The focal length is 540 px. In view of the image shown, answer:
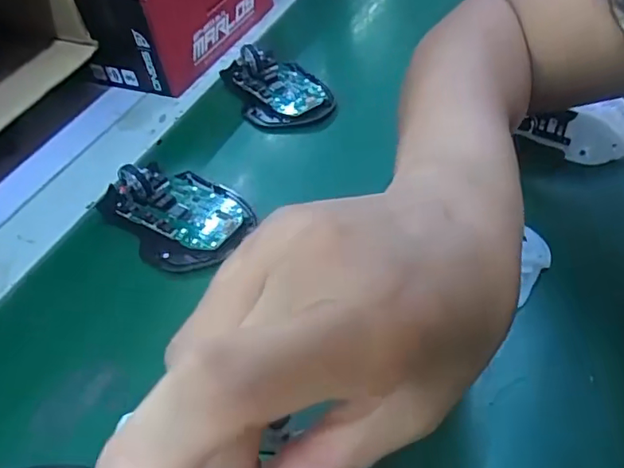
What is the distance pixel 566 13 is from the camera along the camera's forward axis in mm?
305

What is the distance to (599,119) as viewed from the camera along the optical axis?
36.0 cm

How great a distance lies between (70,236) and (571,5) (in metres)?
0.344

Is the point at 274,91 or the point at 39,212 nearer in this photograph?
the point at 39,212

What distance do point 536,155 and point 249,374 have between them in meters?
0.342

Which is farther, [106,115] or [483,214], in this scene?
[106,115]

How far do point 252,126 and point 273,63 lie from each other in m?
0.079

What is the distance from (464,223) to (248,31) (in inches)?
17.89

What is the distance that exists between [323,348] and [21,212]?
368mm

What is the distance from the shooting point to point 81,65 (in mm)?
464

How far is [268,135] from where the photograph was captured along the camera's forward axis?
0.435 meters

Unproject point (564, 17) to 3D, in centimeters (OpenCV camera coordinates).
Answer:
(14.6, -12.5, 30.6)

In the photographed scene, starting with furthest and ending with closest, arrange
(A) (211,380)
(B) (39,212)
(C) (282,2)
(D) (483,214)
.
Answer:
1. (C) (282,2)
2. (B) (39,212)
3. (D) (483,214)
4. (A) (211,380)

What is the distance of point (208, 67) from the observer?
51.1 centimetres

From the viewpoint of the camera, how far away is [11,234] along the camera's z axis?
0.385m

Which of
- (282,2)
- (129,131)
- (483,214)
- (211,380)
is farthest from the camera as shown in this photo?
(282,2)

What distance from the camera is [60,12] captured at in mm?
449

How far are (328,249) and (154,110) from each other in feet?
1.275

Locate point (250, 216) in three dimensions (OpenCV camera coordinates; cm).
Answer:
(-4.2, -1.2, 36.3)

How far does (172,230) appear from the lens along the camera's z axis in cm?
35.7

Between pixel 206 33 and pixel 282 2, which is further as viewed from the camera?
pixel 282 2

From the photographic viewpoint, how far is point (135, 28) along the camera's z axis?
0.443 m

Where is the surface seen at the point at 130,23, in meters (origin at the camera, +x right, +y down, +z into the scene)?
(-0.148, -0.171, 0.442)
